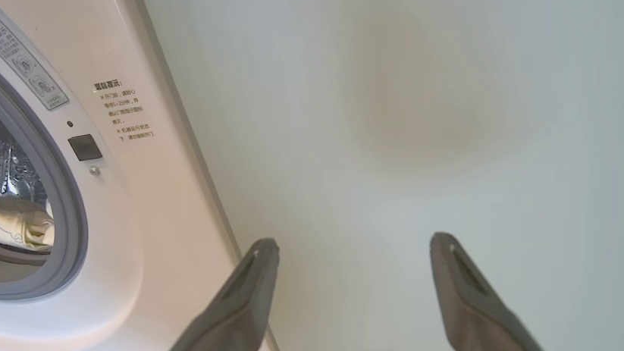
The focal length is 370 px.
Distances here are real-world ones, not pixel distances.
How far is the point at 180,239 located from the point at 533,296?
0.350 m

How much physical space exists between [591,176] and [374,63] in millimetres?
200

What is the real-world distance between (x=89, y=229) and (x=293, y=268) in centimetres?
21.1

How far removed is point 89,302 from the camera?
446 mm

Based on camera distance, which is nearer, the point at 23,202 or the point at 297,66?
the point at 297,66

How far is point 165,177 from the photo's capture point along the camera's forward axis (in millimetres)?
325

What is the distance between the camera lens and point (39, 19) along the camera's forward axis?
27.6 centimetres

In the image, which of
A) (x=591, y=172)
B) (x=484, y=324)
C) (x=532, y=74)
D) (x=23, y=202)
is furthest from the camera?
(x=23, y=202)

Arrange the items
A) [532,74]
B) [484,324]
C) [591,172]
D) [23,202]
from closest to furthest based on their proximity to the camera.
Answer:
1. [484,324]
2. [532,74]
3. [591,172]
4. [23,202]

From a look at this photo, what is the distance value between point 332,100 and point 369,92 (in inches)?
1.09

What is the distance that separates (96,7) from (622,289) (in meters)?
0.510

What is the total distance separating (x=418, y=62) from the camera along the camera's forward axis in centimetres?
25.5

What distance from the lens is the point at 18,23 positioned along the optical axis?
280 millimetres

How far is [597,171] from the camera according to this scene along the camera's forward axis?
27.5 cm

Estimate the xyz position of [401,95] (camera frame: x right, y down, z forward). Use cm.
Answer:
(6.5, -5.7, 26.8)

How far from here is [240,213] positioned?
1.096 ft

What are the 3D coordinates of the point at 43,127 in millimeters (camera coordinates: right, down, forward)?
(-229, -40, 341)

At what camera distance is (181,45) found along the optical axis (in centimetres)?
27.1

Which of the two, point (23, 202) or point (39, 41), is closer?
point (39, 41)

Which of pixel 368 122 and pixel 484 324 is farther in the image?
pixel 368 122

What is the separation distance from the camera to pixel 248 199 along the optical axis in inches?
12.83

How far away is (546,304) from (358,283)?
19.7cm

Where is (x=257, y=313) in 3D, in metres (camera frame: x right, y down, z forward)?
(-0.012, 0.032, 0.085)
